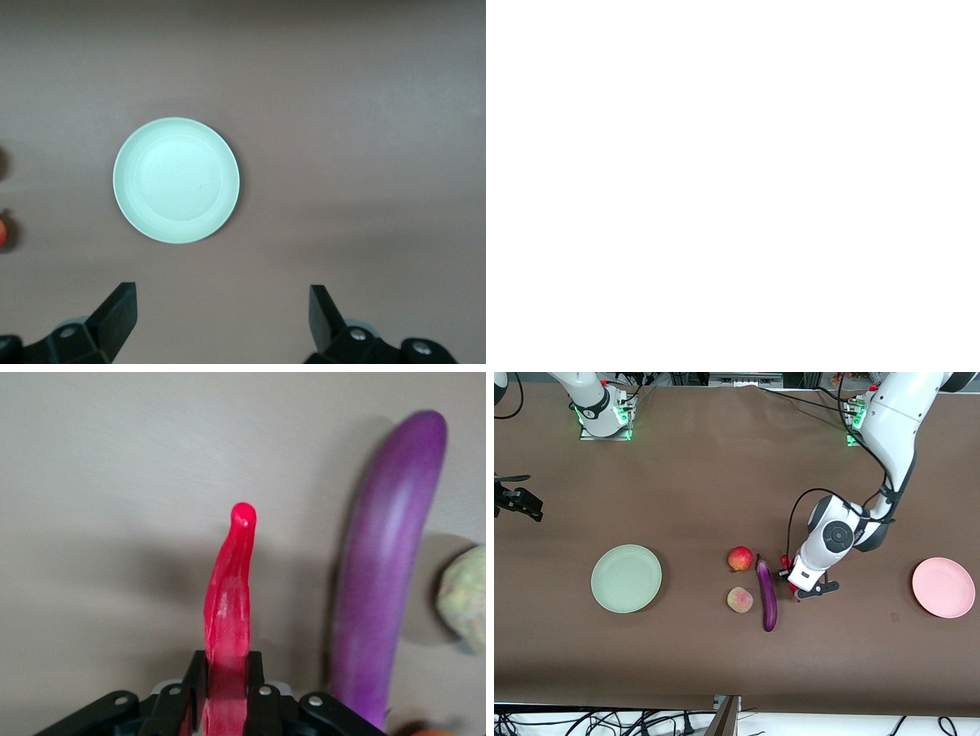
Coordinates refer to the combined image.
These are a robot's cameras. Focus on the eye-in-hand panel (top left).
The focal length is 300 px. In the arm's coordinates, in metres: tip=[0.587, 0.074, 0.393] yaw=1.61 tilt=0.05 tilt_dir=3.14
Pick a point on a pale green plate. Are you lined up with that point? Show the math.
Pale green plate: at (176, 179)
Where the gripper would land: (237, 201)
Gap right in the picture: about -0.110 m
Gap up in the picture: about 0.041 m
Picture right, in the arm's axes = (cos(yaw), sin(yaw)) = (cos(1.61), sin(1.61)) = (-0.039, 0.999)
Picture up, in the arm's axes = (-sin(yaw), cos(yaw)) = (-0.999, -0.039)
Move = gap right * picture right + gap up * picture up = -0.110 * (-0.039, 0.999) + 0.041 * (-0.999, -0.039) = (-0.037, -0.111) m
Target = tip + move = (0.587, 0.074) + (-0.037, -0.111) = (0.550, -0.037) m
Distance to move = sqrt((-0.037)^2 + (-0.111)^2) = 0.117 m
Lined up (within 0.02 m)? 0.117 >= 0.02, so no
